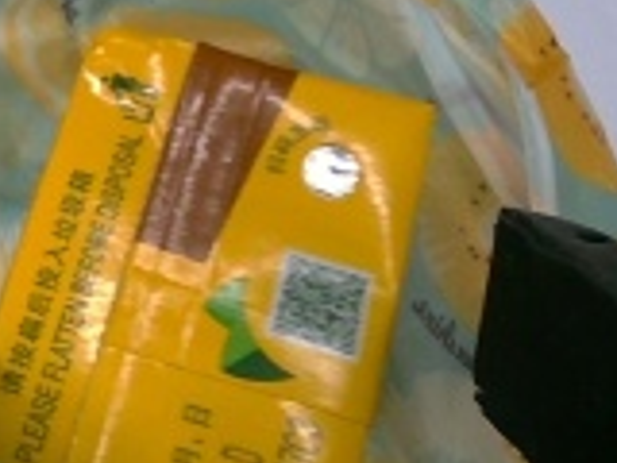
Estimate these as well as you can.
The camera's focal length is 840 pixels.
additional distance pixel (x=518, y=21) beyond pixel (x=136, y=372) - 11.4 centimeters
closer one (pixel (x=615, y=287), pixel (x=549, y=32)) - pixel (x=615, y=287)
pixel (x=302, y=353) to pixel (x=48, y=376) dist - 2.6 centimeters
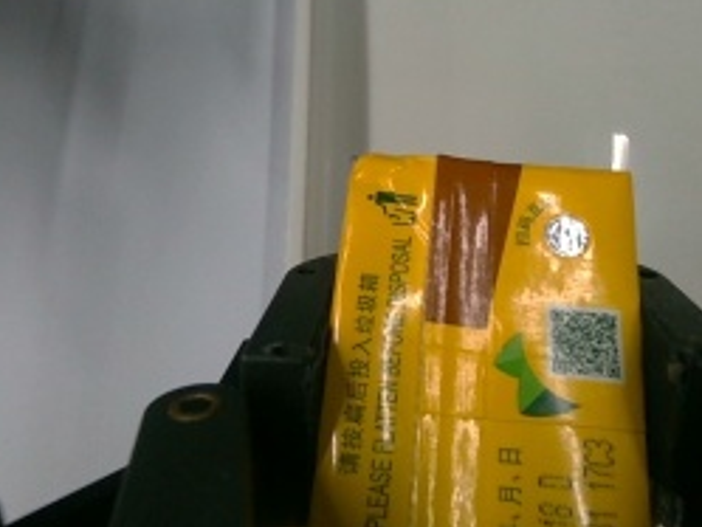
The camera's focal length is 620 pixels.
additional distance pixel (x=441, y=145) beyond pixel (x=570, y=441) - 14.6 centimeters
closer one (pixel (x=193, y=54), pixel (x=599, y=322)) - pixel (x=599, y=322)
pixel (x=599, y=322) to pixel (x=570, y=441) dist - 1.6 centimeters
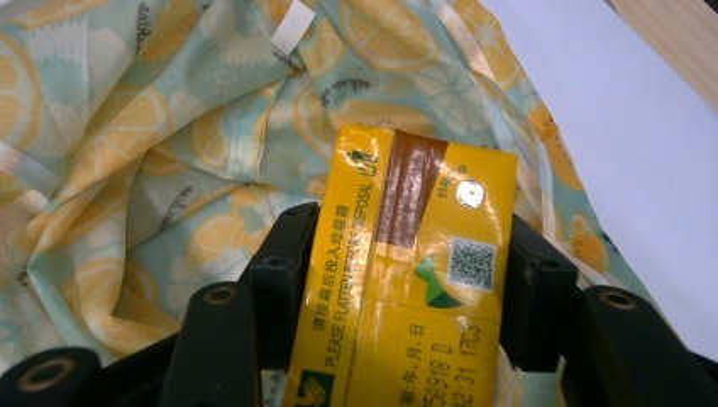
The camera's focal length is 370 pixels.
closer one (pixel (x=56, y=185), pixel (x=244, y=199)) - pixel (x=56, y=185)
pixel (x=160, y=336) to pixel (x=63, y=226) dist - 5.6 centimeters
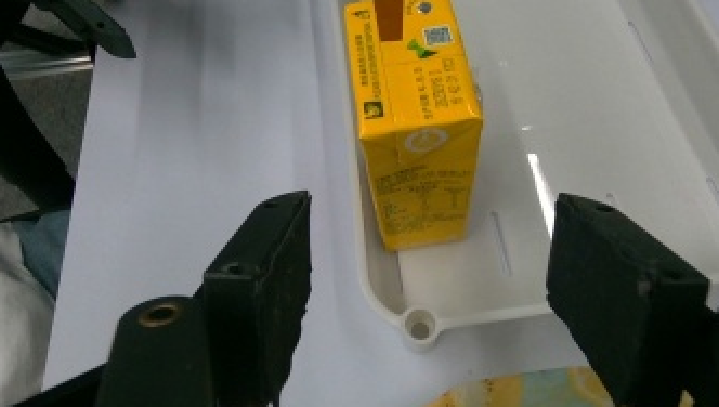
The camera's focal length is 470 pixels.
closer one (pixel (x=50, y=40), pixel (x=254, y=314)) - pixel (x=254, y=314)
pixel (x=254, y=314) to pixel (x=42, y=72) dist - 149.3 centimeters
